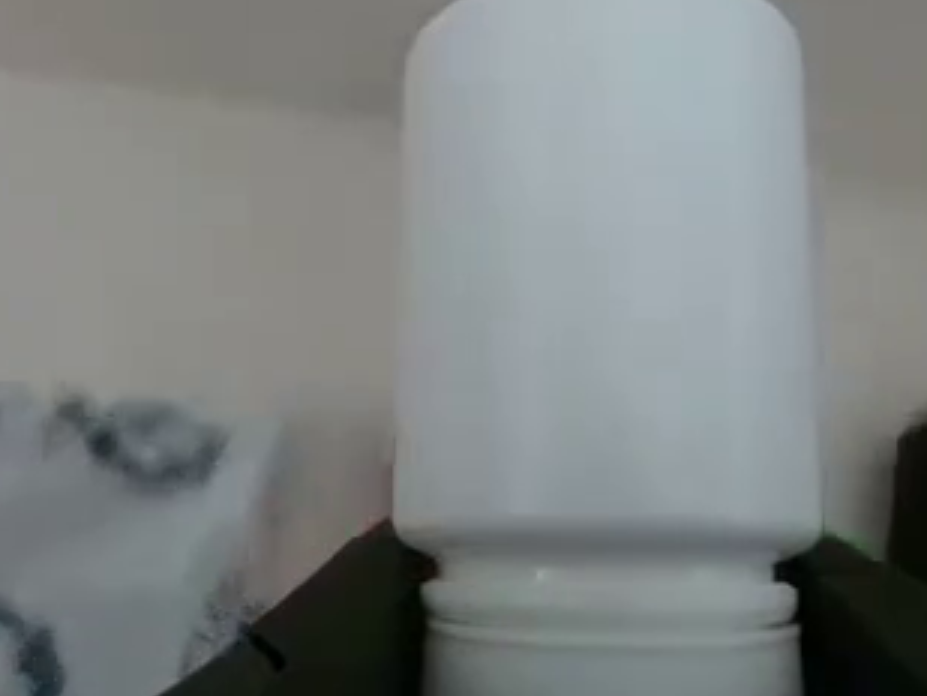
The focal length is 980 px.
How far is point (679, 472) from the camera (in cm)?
8.2
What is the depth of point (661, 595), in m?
0.081
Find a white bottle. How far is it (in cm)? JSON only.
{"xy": [604, 382], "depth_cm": 8.4}
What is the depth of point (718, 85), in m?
0.091
